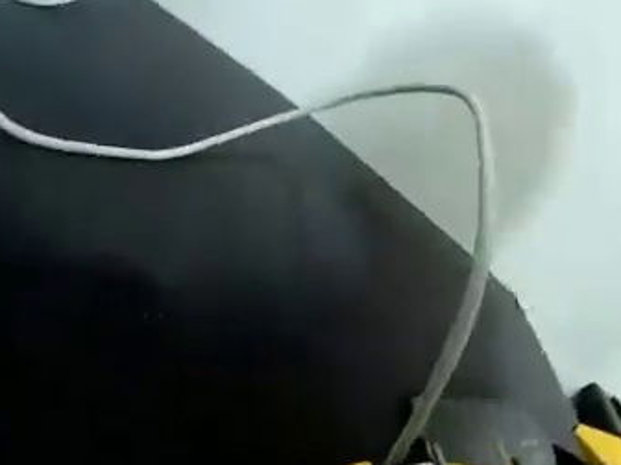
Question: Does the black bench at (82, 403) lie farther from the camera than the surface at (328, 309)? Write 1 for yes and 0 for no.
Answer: 0

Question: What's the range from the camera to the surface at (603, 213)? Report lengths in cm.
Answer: Approx. 42.6 cm.

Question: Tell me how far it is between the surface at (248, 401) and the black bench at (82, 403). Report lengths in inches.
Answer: Approx. 2.2 in.

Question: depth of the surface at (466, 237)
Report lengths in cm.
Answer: Approx. 45.3 cm.

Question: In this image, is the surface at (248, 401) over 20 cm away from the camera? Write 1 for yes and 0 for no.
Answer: 0

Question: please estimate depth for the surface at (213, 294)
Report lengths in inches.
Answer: Approx. 5.5 in.

